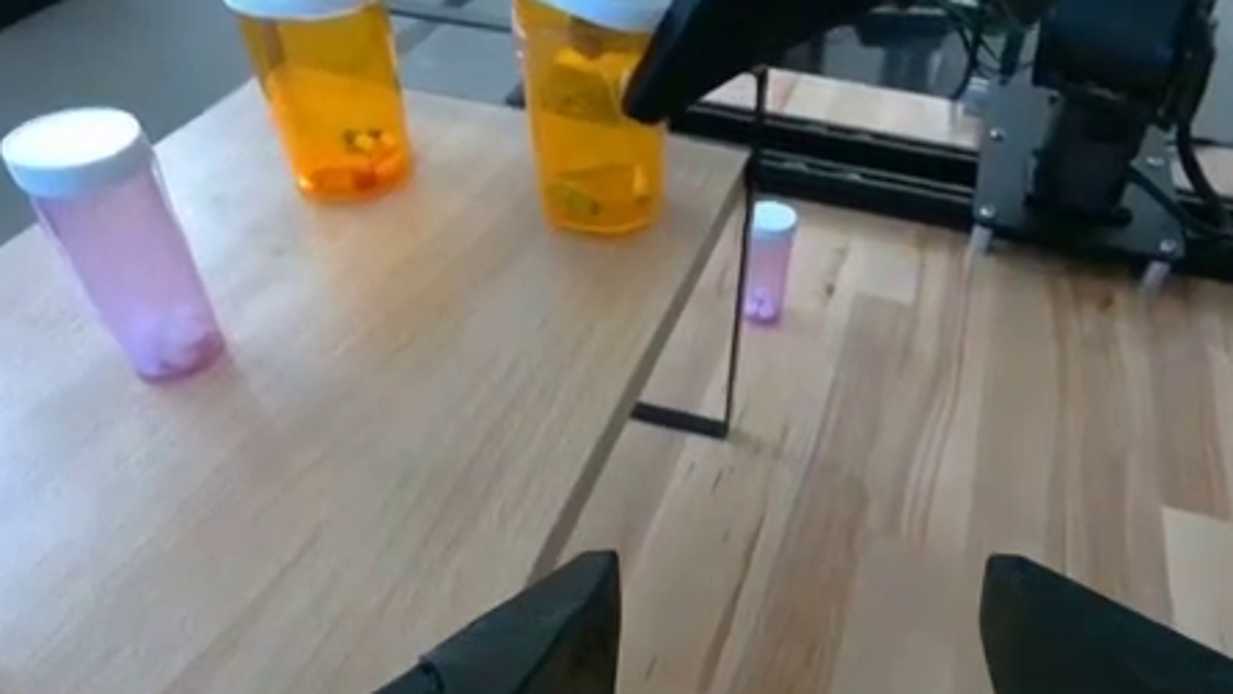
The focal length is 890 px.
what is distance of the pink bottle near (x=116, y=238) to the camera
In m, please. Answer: 0.20 meters
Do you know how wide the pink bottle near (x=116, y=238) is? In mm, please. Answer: 24 millimeters
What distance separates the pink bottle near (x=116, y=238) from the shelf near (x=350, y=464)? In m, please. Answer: 0.07 meters
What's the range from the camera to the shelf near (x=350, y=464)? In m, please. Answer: 0.21 meters
